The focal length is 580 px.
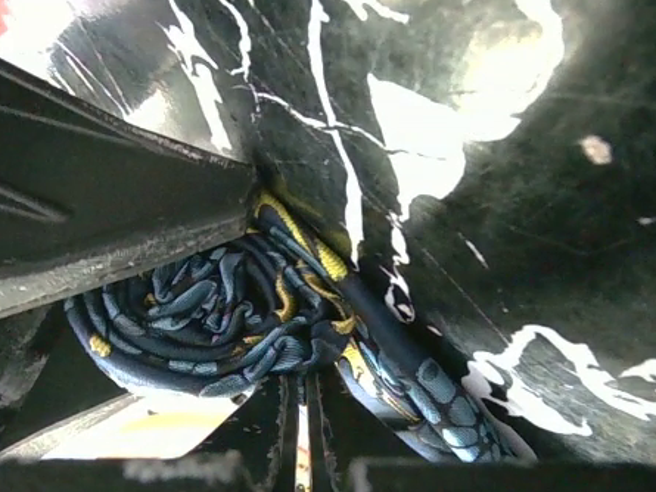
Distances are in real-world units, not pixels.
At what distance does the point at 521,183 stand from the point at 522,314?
27 millimetres

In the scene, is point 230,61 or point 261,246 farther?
point 261,246

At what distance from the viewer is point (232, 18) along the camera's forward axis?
7.9 cm

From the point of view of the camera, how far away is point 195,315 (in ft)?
0.43

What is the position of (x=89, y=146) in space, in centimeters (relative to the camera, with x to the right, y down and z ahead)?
(-4.7, -1.9, 11.3)

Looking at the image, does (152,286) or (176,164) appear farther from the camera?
(152,286)

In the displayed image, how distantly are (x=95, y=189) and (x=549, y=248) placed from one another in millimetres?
81

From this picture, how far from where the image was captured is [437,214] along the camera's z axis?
79 mm

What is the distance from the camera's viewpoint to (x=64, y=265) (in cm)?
9.9

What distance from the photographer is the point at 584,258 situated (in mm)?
64

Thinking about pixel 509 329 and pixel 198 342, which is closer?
pixel 509 329

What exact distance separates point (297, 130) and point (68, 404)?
0.338 feet

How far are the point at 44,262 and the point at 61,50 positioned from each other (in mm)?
83

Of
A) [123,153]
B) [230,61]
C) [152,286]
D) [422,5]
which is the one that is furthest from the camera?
[152,286]

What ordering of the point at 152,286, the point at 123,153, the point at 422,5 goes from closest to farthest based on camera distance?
the point at 422,5 < the point at 123,153 < the point at 152,286

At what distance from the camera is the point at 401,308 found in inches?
4.58

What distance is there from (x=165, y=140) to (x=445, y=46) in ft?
0.24

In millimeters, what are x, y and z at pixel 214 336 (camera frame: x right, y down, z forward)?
(-25, 20, 127)

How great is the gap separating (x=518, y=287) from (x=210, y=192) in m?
0.06

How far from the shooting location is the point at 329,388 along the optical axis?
0.359 ft

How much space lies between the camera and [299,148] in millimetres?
95

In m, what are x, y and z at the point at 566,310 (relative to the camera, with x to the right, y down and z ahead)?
(0.030, 0.008, 0.074)

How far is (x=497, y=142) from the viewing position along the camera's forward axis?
6.0cm
